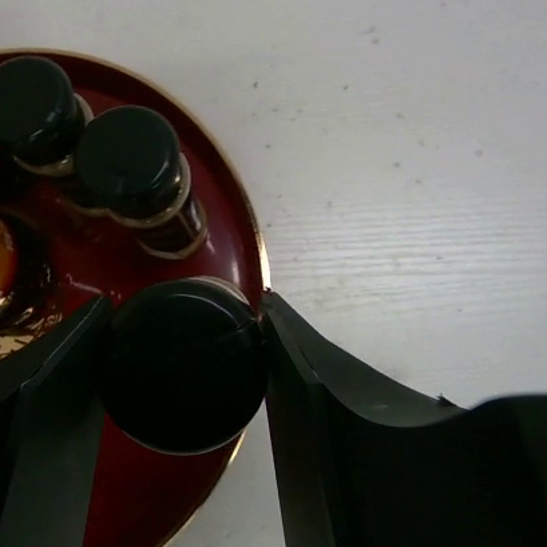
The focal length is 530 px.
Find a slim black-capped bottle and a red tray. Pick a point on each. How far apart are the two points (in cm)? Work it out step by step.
Slim black-capped bottle: at (130, 161), depth: about 19.5 cm
Red tray: at (145, 495), depth: about 26.6 cm
Difference across the image: about 15.9 cm
Depth difference = 26.6 - 19.5 = 7.1 cm
Total distance = sqrt(difference across the image^2 + depth difference^2) = sqrt(15.9^2 + 7.1^2) = 17.4 cm
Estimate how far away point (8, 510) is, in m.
0.070
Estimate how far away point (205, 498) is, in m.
0.241
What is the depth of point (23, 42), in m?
0.344
